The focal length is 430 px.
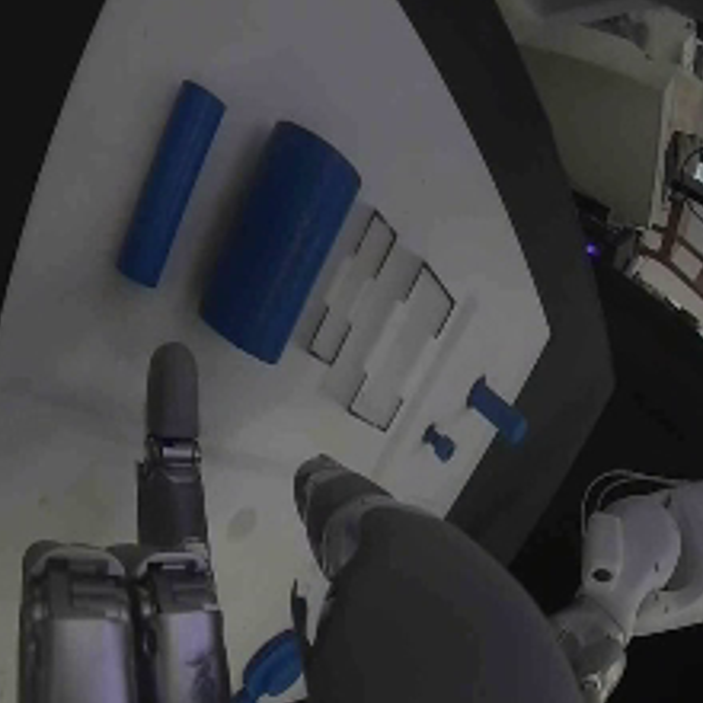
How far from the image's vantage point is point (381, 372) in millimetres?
214

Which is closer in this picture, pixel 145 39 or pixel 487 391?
pixel 145 39

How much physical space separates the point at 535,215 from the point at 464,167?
9.8 centimetres

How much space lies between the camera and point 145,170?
12.6 centimetres

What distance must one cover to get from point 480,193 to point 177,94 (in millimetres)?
174

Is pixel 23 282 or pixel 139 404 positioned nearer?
pixel 23 282

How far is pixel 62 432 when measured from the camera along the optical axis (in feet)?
0.40

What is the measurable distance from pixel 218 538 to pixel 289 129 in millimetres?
147

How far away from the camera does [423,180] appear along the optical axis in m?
0.21

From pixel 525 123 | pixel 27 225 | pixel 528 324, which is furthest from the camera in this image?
pixel 528 324

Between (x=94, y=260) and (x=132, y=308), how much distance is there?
2.0 cm

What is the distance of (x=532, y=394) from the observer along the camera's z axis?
0.43 m

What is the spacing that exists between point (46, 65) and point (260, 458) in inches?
6.26

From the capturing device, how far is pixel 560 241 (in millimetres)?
347

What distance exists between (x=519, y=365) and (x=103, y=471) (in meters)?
0.33

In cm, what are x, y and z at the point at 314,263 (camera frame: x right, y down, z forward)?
(-1.1, -2.3, 14.4)

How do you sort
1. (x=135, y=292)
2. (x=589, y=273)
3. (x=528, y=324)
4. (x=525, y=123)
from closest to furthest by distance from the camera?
(x=135, y=292), (x=525, y=123), (x=528, y=324), (x=589, y=273)

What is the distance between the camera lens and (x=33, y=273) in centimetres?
10.9

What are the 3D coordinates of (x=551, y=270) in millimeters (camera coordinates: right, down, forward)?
(165, -59, 352)

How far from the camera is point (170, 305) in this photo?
5.77 inches

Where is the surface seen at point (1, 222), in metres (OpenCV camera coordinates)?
(-0.099, -0.038, 0.100)

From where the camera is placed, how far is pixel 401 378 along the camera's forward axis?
22.7 centimetres

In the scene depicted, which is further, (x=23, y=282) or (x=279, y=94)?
(x=279, y=94)
